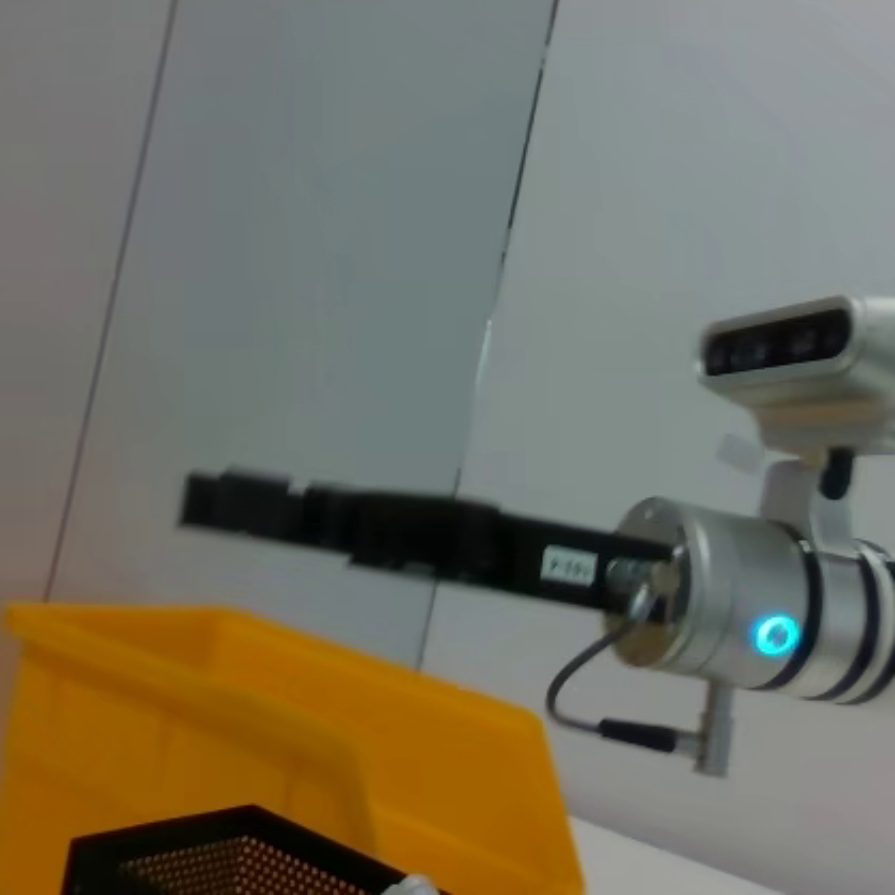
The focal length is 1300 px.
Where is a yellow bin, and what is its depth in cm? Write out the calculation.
Pixel: (154, 714)
Edge pixels: (7, 749), (547, 749)
Apparent span = 547 − 7 = 540 px
Actual span ≈ 22.3 cm
Distance = focal length × actual span ÷ apparent span = 1300 × 22.3 ÷ 540 = 53.7 cm
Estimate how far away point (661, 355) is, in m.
0.92
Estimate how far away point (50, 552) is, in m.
0.62
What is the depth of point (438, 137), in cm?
86.7
